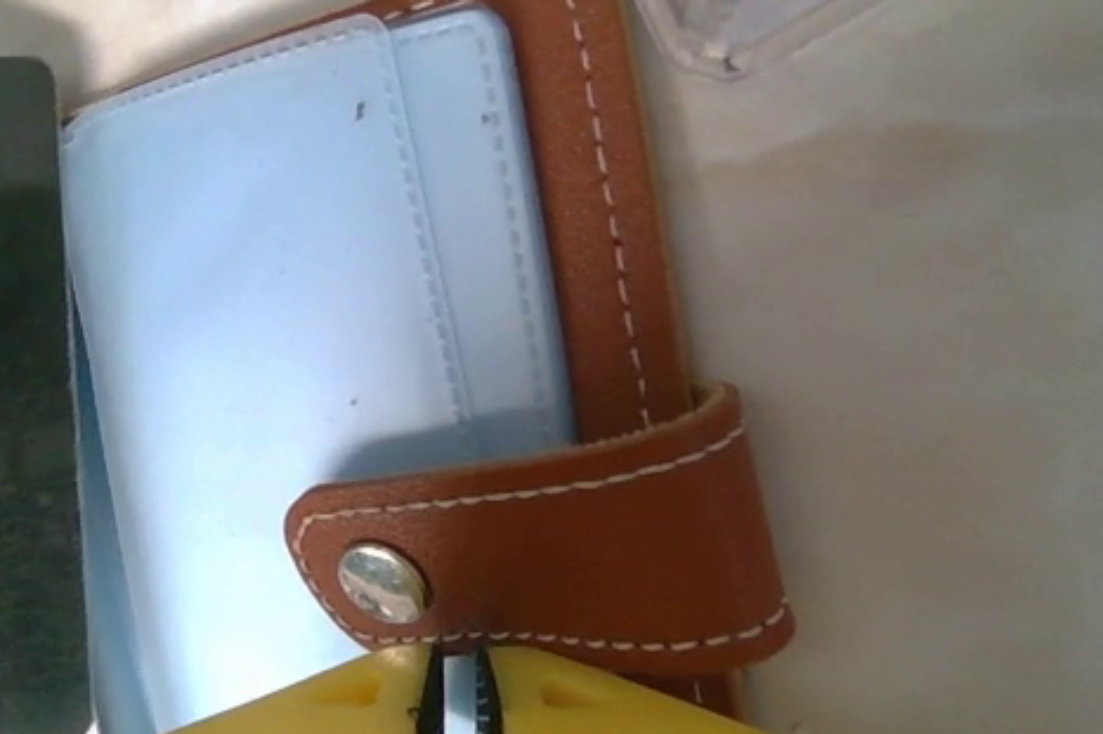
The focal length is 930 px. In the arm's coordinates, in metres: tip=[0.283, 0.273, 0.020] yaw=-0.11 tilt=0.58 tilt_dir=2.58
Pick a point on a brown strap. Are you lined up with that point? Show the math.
Brown strap: pixel (591, 553)
Going straight down, the gripper lands at: (464, 691)
Offset right in the picture ≈ 0.015 m
Offset up in the picture ≈ 0.020 m
Picture right, in the arm's axes = (cos(yaw), sin(yaw)) = (cos(-0.11), sin(-0.11)) = (0.994, -0.110)
Picture up, in the arm's axes = (-sin(yaw), cos(yaw)) = (0.110, 0.994)
Move = offset right * picture right + offset up * picture up = 0.015 * (0.994, -0.110) + 0.020 * (0.110, 0.994) = (0.017, 0.018) m
Goal = tip + move = (0.283, 0.273) + (0.017, 0.018) = (0.300, 0.291) m
Length of the move = sqrt(0.017^2 + 0.018^2) = 0.025 m
Lined up (within 0.02 m)? 0.025 >= 0.02, so no
